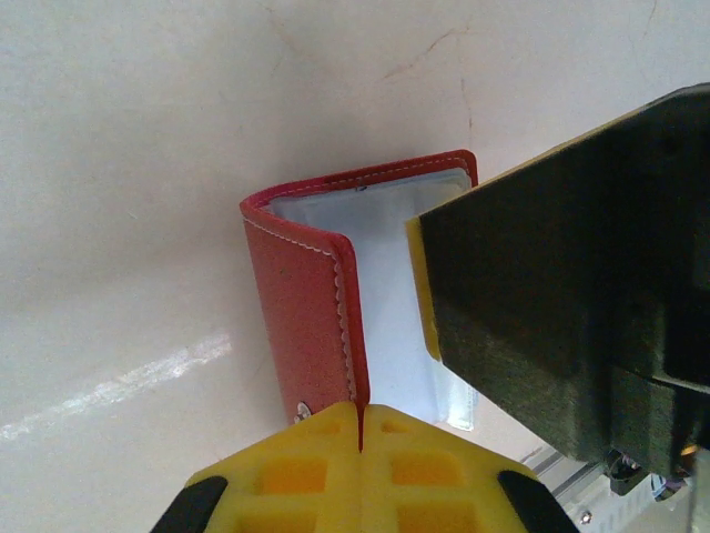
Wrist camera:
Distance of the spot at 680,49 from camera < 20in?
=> Yes
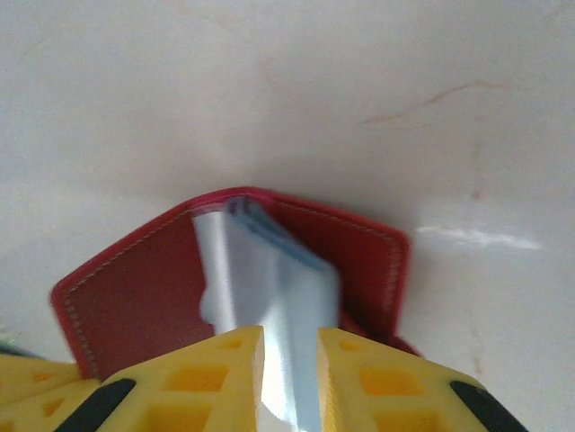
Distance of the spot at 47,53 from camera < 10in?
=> Yes
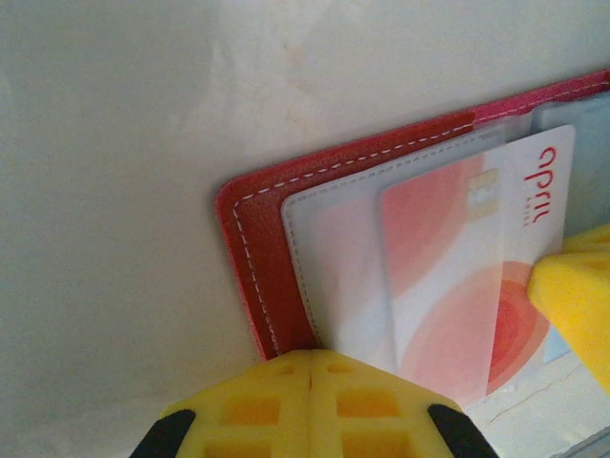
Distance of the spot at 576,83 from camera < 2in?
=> No
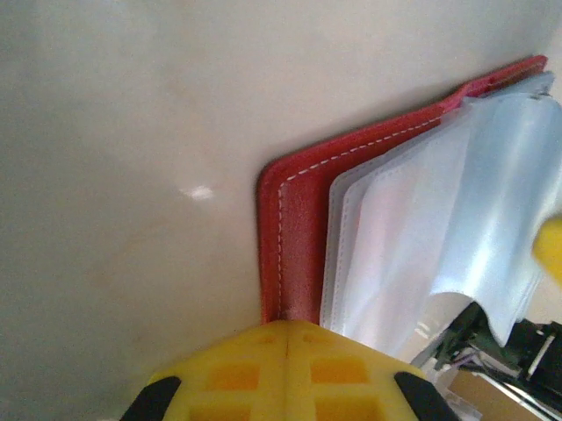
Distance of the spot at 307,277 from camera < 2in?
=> No
